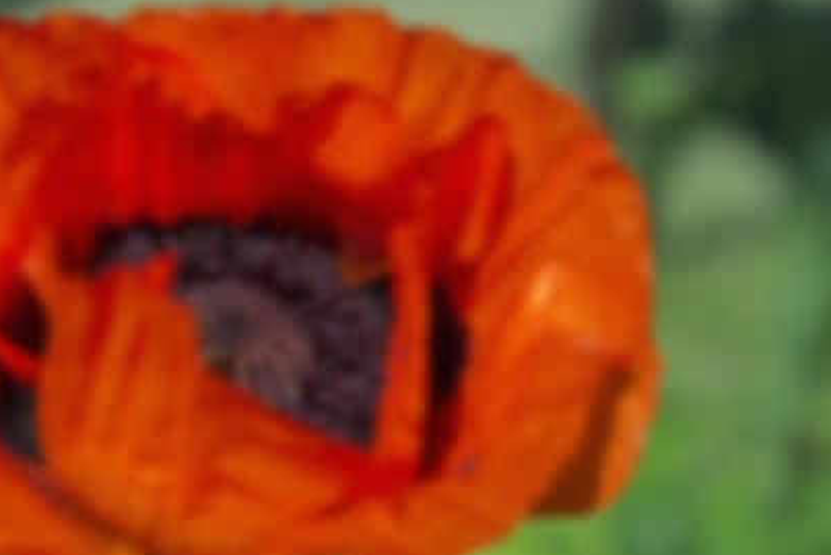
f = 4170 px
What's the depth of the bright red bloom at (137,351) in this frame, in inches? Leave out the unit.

19.5

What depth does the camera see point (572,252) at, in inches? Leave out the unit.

20.4

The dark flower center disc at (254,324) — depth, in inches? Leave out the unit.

20.8

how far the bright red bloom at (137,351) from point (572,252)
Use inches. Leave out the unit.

2.3

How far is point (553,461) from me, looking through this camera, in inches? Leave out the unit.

19.3

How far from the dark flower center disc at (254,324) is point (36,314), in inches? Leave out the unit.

1.2

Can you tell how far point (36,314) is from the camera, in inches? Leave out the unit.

21.1

